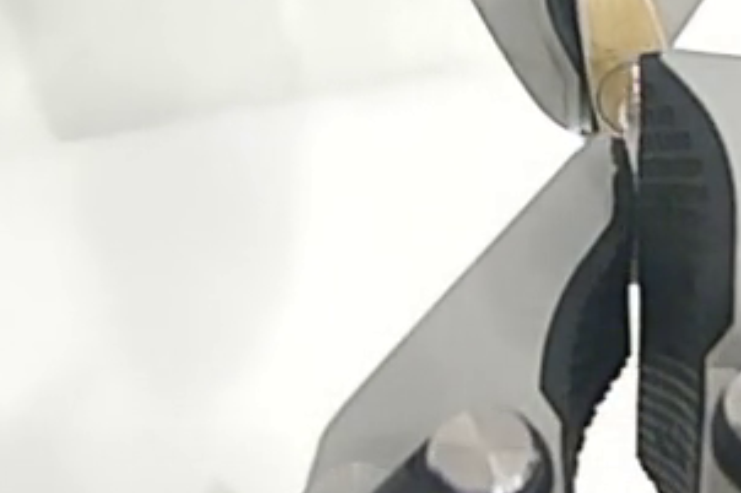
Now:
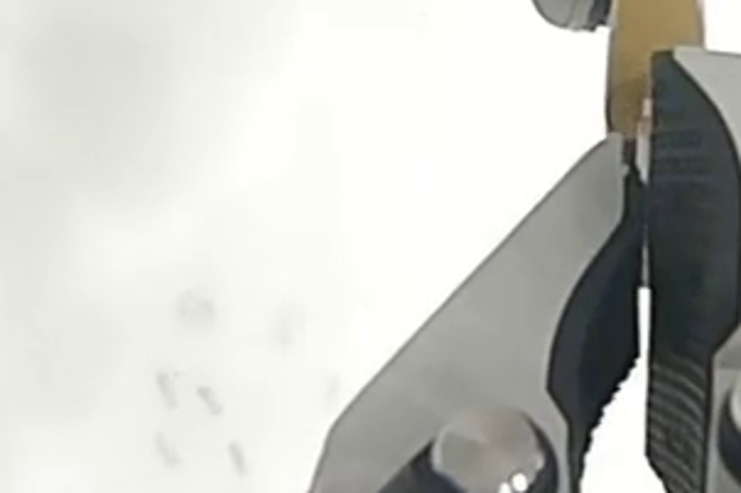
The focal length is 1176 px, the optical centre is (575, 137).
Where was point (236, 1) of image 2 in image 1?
[256, 236]
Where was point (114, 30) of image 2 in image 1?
[152, 265]
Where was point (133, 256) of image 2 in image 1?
[175, 459]
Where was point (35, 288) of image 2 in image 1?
[89, 489]
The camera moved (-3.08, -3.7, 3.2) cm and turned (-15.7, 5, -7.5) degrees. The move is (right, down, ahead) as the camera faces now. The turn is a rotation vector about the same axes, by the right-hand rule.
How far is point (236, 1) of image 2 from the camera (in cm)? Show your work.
Match in image 1: (256, 236)
Lens distortion: small
Without the rotation = (256, 236) rotated by (15.7, -5, 7.5) degrees = (146, -142)
Disparity in y = -142 − 1 = -143 px
Pixels from centre = -142 − 137 = -279 px
Depth = (focal length × move down − pixels from centre × move ahead) / disparity = (1176 × (-3.7) − (-279) × 3.2) / (-143) = (-4351.2 − (-892.8)) / (-143) = -3458.4 / (-143) = 24.2 cm
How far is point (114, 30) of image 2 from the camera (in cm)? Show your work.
Match in image 1: (152, 265)
Lens distortion: too large to triangulate
Depth by eye ≈ 22.9 cm
